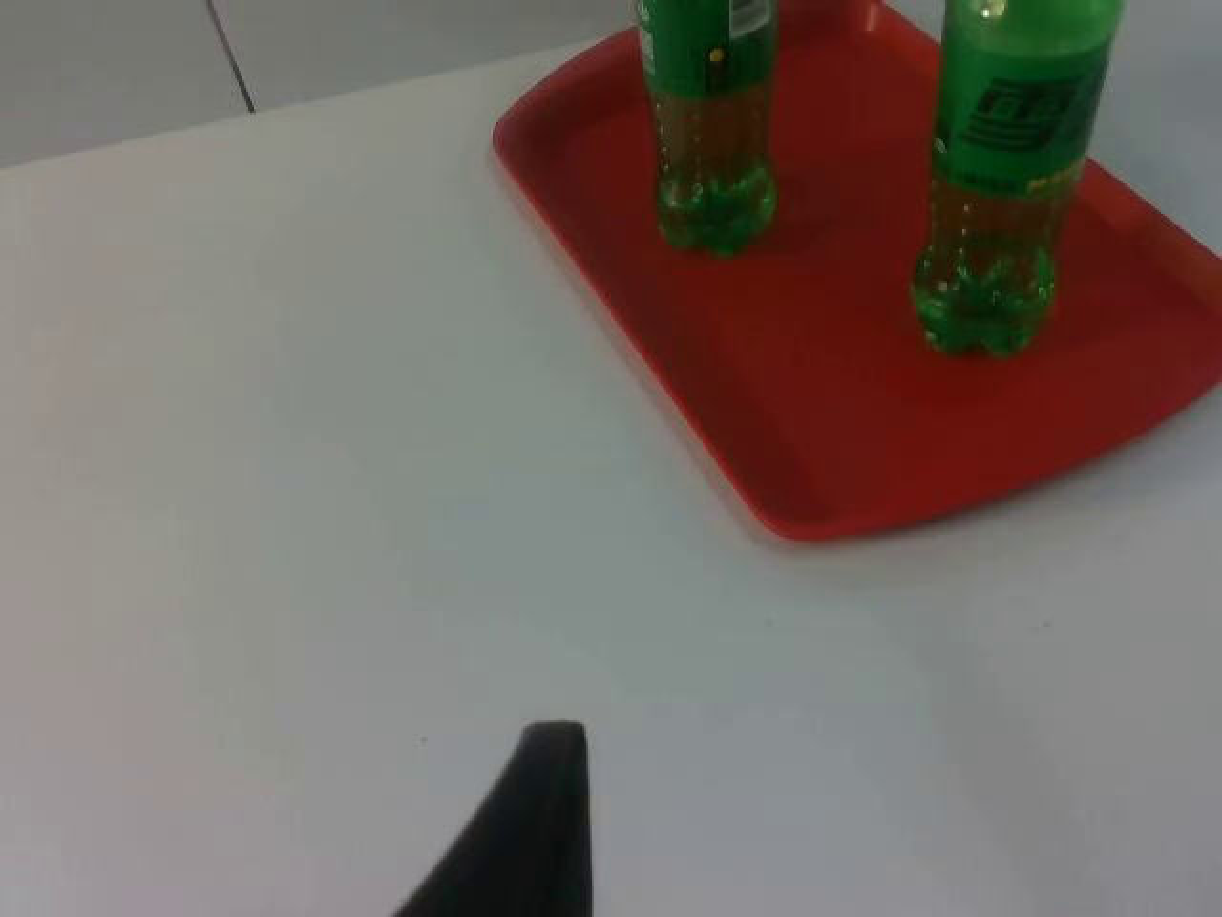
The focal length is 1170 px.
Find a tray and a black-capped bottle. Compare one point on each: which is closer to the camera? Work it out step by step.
Tray: pixel (820, 384), depth ≈ 53.0 cm
Black-capped bottle: pixel (1003, 170), depth ≈ 45.3 cm
Comparison: 45.3 < 53.0
Closer to the camera: black-capped bottle
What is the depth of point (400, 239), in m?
0.625
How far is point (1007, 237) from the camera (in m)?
0.481
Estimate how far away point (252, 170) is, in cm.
67.5
